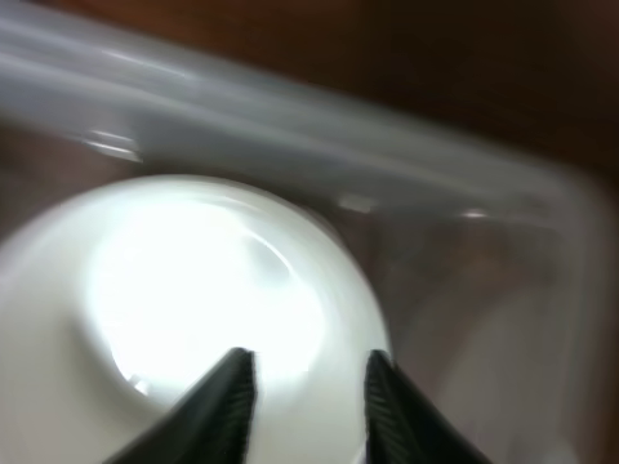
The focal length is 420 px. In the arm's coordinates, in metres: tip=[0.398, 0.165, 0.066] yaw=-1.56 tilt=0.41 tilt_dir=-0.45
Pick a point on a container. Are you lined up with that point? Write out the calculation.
Container: pixel (68, 105)
Where the gripper would land: (269, 305)
Gap right in the image ≈ -0.074 m
Gap up in the image ≈ 0.077 m
Image right, in the arm's axes = (cos(yaw), sin(yaw)) = (cos(-1.56), sin(-1.56)) = (0.011, -1.000)
Image up, in the arm's axes = (-sin(yaw), cos(yaw)) = (1.000, 0.011)
Move = gap right * image right + gap up * image up = -0.074 * (0.011, -1.000) + 0.077 * (1.000, 0.011) = (0.076, 0.075) m
New position = tip + move = (0.398, 0.165) + (0.076, 0.075) = (0.474, 0.240) m
Length of the move = sqrt(0.076^2 + 0.075^2) = 0.107 m
Lined up (within 0.02 m)? 0.107 >= 0.02, so no
